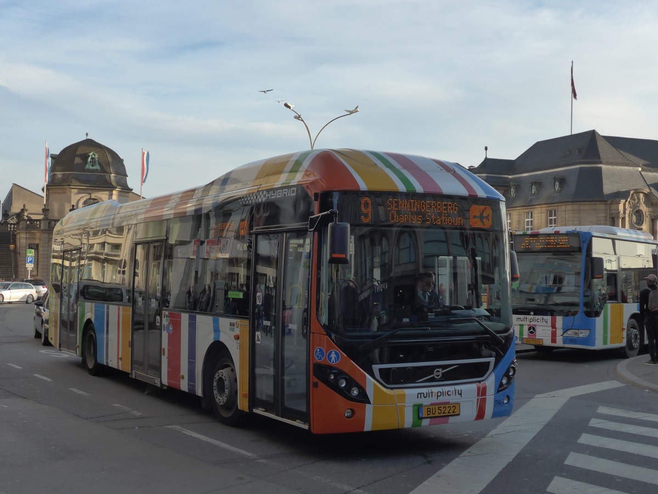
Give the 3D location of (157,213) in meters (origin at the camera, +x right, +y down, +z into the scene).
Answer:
(-2.46, -0.48, 11.75)

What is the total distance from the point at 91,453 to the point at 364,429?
2664mm

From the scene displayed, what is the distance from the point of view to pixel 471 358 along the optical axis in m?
7.96

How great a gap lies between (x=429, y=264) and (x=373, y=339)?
0.92 m

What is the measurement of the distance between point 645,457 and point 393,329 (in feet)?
9.05

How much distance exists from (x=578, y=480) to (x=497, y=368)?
1.53m

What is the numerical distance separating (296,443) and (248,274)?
1.87 meters

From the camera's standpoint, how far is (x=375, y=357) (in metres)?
7.51

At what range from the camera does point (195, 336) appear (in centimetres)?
1013

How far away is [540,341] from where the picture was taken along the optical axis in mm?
17188

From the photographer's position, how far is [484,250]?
823cm

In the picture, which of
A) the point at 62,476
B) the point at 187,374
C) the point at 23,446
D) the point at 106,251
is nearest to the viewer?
the point at 62,476

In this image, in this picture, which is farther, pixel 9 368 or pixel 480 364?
pixel 9 368

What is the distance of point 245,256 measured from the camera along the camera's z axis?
9070 mm

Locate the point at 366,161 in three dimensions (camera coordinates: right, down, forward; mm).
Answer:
(373, -858, 8234)

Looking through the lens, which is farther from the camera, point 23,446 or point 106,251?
point 106,251

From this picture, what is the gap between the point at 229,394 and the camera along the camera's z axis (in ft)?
30.6

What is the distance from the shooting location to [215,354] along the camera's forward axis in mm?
9719

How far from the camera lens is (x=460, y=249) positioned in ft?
26.4

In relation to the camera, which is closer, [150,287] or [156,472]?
[156,472]

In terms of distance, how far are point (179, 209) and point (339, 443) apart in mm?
4145

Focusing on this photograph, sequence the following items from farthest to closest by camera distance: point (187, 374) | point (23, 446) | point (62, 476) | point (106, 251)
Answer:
point (106, 251) > point (187, 374) > point (23, 446) > point (62, 476)

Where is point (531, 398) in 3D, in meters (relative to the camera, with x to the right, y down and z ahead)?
(2.90, 2.17, 11.72)
